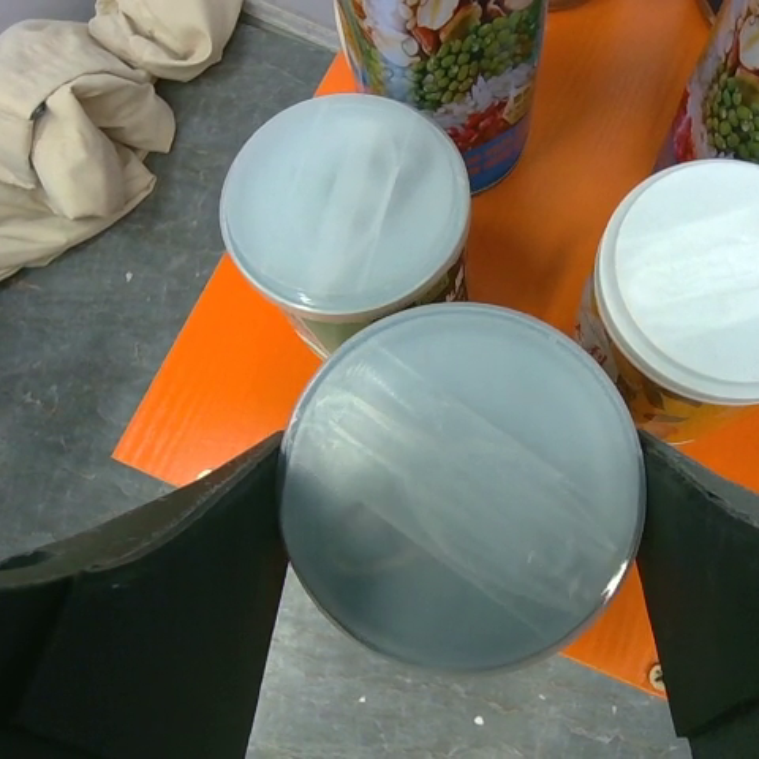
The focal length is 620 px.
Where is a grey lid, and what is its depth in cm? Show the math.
Position in the image: (464, 483)
Edges: (462, 302), (462, 671)
Apparent span = 671 - 302 = 369 px
Real span: about 7.4 cm
Distance = focal length * real span / apparent span = 620 * 7.4 / 369 = 12.4 cm
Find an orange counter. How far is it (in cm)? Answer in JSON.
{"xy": [555, 214], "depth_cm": 24.0}
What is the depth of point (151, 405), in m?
0.222
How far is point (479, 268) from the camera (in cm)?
23.4
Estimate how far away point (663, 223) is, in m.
0.157
